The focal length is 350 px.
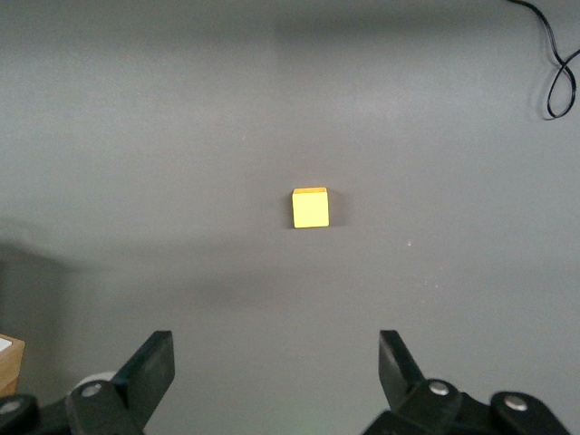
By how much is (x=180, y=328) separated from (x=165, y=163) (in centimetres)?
28.8

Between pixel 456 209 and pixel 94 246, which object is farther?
pixel 94 246

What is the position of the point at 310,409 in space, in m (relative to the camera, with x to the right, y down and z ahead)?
(0.033, 0.349, 0.639)

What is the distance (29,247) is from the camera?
597 millimetres

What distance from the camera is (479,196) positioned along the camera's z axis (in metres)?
0.539

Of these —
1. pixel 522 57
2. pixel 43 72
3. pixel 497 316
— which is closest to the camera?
pixel 522 57

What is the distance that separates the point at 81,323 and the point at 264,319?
33.1cm

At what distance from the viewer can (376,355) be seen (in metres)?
0.608

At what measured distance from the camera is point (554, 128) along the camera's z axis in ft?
1.679

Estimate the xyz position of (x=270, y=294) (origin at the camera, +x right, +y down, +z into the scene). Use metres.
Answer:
(-0.037, 0.127, 0.593)

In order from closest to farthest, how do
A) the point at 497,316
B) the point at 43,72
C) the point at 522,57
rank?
the point at 522,57, the point at 43,72, the point at 497,316

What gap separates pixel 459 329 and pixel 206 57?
59.6 centimetres

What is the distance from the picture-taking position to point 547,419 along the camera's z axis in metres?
0.090

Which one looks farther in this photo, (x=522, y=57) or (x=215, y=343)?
(x=215, y=343)

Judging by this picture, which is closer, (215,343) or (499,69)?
(499,69)

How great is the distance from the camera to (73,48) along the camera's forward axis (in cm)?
52.1

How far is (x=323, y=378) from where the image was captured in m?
0.624

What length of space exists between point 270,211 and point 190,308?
0.223 metres

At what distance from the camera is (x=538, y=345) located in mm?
590

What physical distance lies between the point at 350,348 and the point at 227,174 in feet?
1.190

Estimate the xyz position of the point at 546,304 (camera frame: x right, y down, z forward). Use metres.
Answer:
(0.420, 0.142, 0.573)

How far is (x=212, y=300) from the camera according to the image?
601mm

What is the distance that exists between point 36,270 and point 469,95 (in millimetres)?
761
